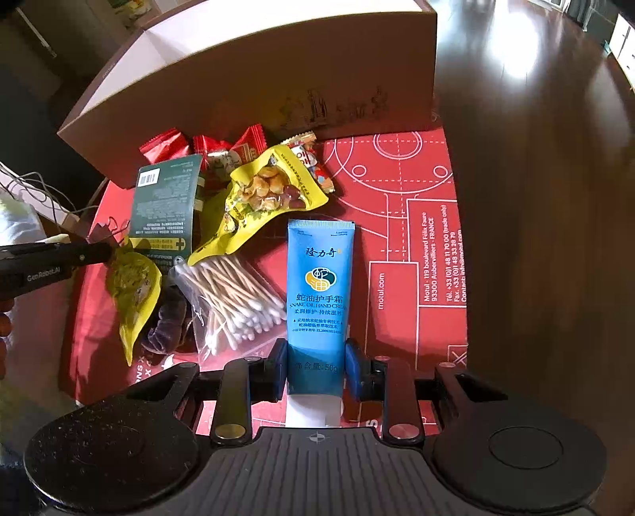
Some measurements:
Estimate the distance between the camera and the spot at pixel 367,37. I need it in m.
0.145 metres

I want to know how far the red printed mat seen at 417,237 is from the camera. I need it in m.
0.202 metres

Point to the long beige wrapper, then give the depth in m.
Can't see any long beige wrapper

Please determine how far apart the dark scrunchie seen at 166,329 and the spot at pixel 377,271 are. I need it in m.
0.154 metres

Where in the image do you see the blue hand cream tube, and how far from the camera (in m)?
319,278, 0.150 metres

green card pack visible? Write 1 for yes and 0 for no.
1

